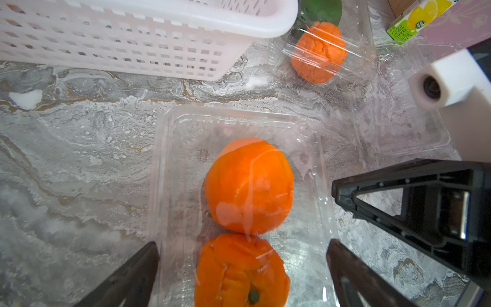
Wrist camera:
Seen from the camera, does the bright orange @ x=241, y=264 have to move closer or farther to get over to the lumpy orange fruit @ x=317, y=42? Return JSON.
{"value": "farther"}
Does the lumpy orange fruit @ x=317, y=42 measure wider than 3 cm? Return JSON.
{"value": true}
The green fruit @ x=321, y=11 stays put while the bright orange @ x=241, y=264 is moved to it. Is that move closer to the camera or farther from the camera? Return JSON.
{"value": "farther"}
